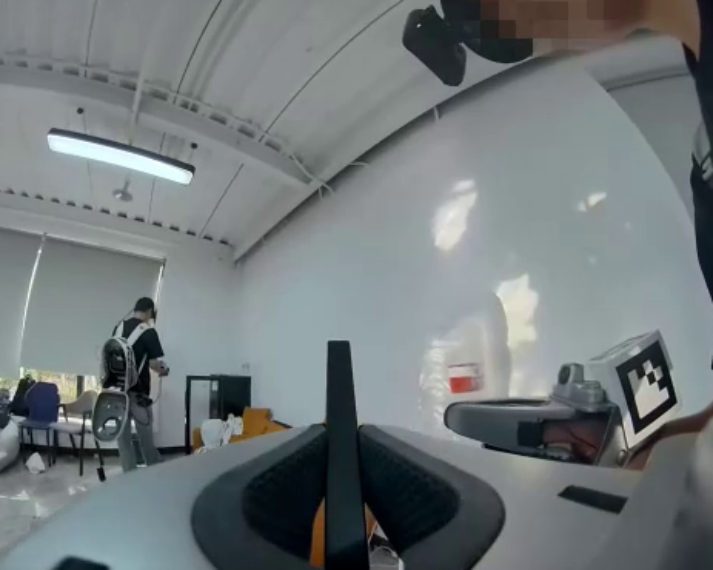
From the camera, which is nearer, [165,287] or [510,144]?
[510,144]

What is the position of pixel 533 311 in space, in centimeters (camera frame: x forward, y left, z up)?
(87.3, -76.1, -9.7)

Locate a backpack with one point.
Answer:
[133,373]

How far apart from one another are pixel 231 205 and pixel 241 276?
1.234 meters

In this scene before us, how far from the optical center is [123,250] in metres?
2.270

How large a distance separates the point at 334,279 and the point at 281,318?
0.813 m

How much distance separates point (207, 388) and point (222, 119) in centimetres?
249.9

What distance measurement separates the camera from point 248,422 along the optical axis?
75.08 inches

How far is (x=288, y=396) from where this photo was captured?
6.141 feet

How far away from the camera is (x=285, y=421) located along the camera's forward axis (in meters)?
1.822

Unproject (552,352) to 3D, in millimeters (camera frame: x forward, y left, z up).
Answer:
(782, -807, -250)

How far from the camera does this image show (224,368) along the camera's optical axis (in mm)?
2771

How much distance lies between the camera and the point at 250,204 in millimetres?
2476

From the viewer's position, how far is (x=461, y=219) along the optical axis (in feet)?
3.961

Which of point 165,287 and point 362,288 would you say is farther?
point 165,287

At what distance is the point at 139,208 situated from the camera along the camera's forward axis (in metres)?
2.132

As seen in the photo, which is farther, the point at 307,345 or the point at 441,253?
the point at 307,345

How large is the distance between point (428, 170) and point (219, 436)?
2.854m
